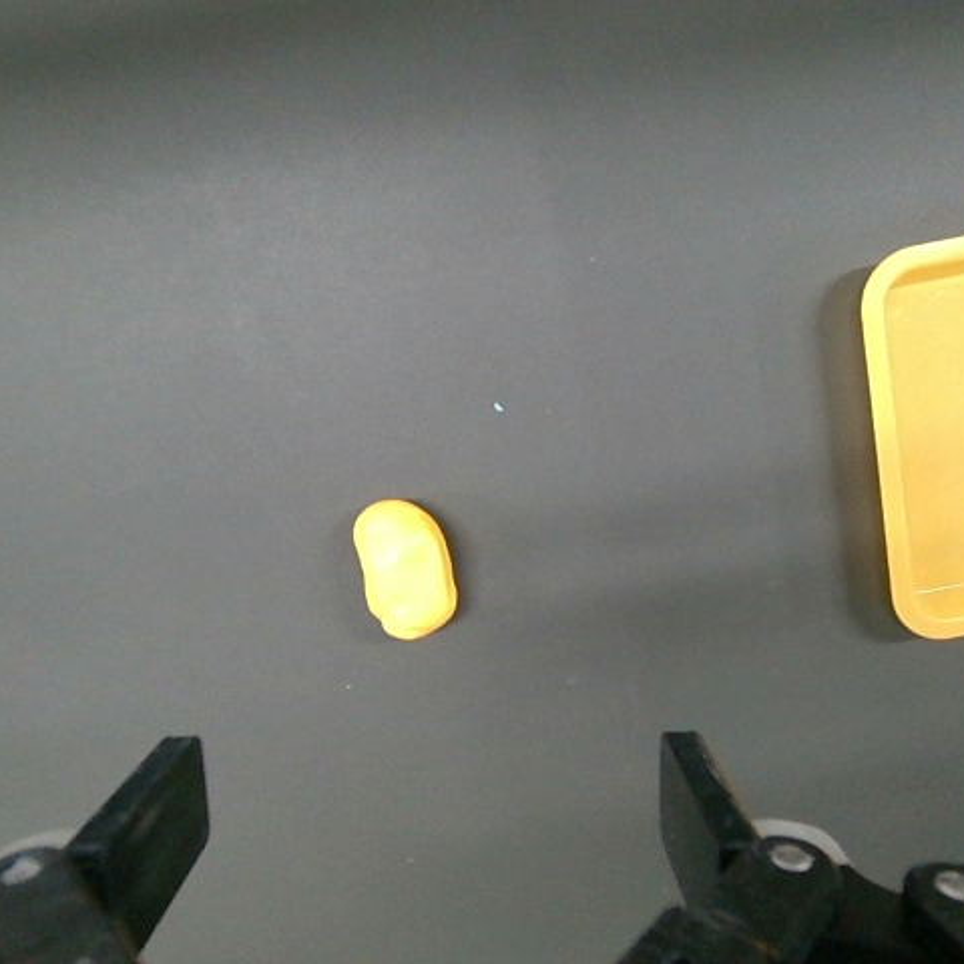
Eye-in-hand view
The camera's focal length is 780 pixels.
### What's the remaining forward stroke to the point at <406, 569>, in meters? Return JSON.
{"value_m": 0.329}

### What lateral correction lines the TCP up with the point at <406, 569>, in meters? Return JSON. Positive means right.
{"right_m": -0.039}

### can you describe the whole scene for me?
a small, rounded yellow object sits on a plain dark grey surface, with part of a yellow tray visible at the right edge. two black gripper fingers reach in from the bottom corners. there are a few tiny light specks on the surface too.

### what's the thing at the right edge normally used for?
holding or carrying small items

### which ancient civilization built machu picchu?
machu picchu was built by the inca in the 15th century.

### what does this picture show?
it shows a gripper's view of a lumpy yellow object and a partly visible yellow tray on a grey surface.

